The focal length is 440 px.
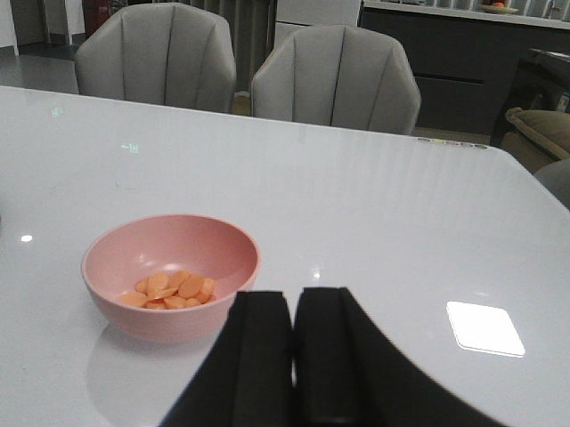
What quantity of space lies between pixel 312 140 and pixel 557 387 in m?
0.57

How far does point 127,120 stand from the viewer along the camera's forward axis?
0.82 meters

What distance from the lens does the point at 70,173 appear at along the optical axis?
1.954 feet

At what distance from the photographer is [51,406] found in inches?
11.28

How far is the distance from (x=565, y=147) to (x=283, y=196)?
110.6cm

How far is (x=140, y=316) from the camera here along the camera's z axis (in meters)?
0.29

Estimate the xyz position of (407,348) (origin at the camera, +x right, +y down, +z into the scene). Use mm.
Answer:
(104, 120, 365)

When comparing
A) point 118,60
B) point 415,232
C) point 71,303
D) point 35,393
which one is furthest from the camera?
point 118,60

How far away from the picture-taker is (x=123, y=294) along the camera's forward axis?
0.37 meters

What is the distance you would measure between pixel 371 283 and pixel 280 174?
0.895 ft

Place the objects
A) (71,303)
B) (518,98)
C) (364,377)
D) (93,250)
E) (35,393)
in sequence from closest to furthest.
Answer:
(364,377) < (35,393) < (93,250) < (71,303) < (518,98)

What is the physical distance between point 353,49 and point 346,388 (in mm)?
1332

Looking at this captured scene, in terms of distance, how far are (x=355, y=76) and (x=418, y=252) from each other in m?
0.90

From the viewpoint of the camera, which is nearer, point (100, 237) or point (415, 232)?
point (100, 237)

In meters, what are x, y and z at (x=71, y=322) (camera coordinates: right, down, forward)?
(-0.168, 0.095, 0.354)

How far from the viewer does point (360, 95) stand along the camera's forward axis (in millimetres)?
1294

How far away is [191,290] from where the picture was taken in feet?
1.18

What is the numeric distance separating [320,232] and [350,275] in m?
0.09

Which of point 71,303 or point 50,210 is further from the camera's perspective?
point 50,210

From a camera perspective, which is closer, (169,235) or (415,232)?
(169,235)

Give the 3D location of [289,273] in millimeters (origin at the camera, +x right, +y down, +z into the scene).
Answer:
(7, 71, 440)

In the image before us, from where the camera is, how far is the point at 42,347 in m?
0.33

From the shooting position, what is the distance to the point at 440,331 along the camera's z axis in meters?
0.39
